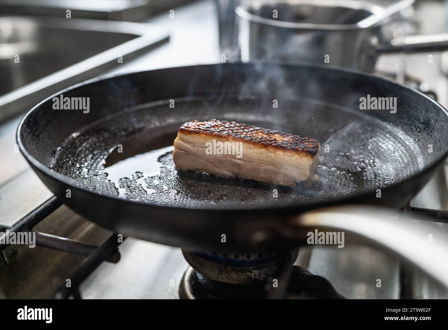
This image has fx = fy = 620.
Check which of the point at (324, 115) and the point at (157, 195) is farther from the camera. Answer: The point at (324, 115).
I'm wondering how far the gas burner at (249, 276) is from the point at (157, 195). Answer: 8.0 cm.
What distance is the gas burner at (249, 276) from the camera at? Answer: 40.1 cm.
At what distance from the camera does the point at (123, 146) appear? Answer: 44.4 cm.
